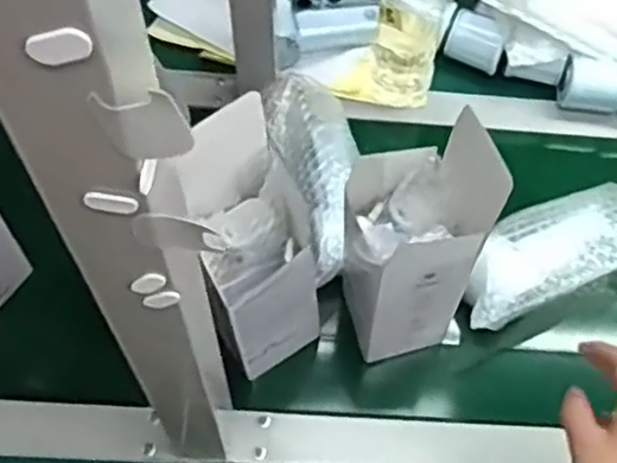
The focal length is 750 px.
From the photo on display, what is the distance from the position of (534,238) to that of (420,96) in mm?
207

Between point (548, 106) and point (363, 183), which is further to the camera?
point (548, 106)

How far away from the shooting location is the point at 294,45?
29.83 inches

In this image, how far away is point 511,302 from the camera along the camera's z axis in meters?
0.609

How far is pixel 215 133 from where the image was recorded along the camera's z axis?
1.552ft

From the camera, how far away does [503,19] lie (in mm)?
740

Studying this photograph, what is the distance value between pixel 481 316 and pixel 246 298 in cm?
20.7

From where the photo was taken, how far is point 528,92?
0.785 metres

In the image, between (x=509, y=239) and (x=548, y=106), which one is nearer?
(x=509, y=239)

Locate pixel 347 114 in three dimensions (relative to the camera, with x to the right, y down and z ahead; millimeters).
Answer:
(39, -119, 756)

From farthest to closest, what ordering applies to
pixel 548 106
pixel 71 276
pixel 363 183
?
pixel 548 106 → pixel 71 276 → pixel 363 183

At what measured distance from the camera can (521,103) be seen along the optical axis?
78.8cm

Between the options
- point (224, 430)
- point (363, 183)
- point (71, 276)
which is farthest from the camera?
point (71, 276)

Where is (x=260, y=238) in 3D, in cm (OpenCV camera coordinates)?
(-3.3, 0.4, 52.7)

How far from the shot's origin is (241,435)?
60.5 cm

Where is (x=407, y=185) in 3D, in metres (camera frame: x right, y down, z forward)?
(0.070, -0.032, 0.525)

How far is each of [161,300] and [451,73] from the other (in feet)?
1.766

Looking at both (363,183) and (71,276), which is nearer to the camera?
(363,183)

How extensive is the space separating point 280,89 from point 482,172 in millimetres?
286

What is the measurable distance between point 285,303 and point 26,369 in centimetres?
25.6

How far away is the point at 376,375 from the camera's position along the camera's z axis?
69.0cm

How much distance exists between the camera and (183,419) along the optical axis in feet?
1.993

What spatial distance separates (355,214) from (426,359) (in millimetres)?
200
